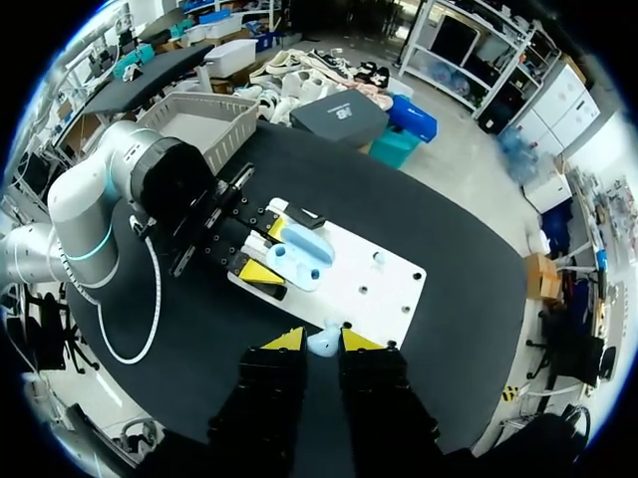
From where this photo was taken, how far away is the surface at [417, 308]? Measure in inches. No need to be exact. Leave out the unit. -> 13
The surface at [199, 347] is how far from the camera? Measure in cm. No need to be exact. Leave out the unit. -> 27
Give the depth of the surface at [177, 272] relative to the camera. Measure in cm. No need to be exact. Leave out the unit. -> 17
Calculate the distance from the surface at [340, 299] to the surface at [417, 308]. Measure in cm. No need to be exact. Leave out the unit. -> 14
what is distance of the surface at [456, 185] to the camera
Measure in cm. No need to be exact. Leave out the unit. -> 143
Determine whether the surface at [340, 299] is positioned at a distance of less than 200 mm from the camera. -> no
